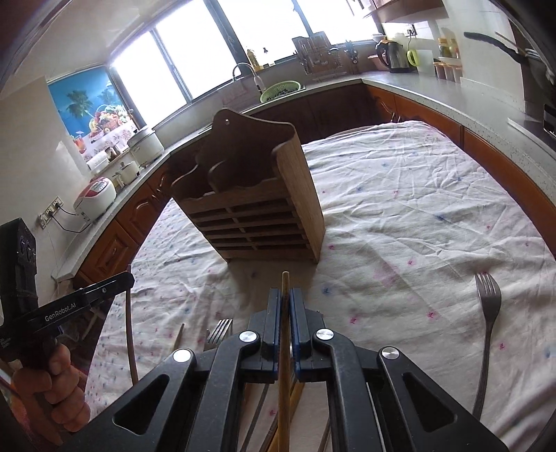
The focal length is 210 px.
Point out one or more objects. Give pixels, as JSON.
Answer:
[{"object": "lone fork", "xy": [487, 330]}, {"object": "lighter wooden chopstick", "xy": [284, 369]}]

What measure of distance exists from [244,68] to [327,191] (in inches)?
68.62

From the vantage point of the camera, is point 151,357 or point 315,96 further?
point 315,96

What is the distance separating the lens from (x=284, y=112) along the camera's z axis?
116.5 cm

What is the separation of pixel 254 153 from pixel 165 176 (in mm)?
1419

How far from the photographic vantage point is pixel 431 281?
0.174 m

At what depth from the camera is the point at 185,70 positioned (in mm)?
1482

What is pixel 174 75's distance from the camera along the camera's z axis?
4.870 ft

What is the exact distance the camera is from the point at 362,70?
116.2 cm

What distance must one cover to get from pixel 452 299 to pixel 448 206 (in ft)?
0.443

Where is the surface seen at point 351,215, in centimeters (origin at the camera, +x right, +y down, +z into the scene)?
(9.4, -3.2, 28.0)

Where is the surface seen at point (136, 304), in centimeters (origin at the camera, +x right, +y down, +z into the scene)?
(-27.9, 12.5, 32.4)

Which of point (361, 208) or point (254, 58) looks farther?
point (254, 58)

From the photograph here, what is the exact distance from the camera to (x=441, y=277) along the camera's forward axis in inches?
6.74

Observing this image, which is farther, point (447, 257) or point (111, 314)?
point (111, 314)

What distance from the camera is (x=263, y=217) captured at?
0.220 meters

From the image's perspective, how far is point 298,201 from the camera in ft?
0.659

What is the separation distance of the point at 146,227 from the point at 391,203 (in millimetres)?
1310
